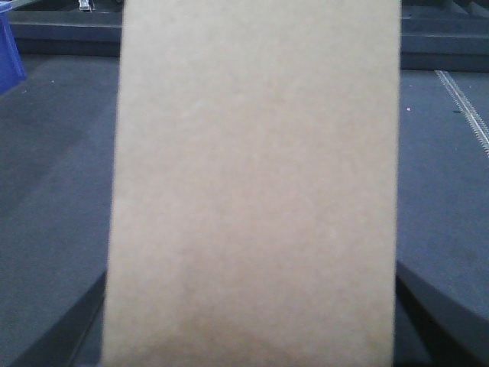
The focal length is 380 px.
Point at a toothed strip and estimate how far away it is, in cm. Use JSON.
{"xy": [467, 107], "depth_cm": 79.6}
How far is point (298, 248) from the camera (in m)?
0.08
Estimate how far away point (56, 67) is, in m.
0.99
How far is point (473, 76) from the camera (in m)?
0.94
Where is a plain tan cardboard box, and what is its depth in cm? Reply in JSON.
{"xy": [256, 153], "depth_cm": 7.8}
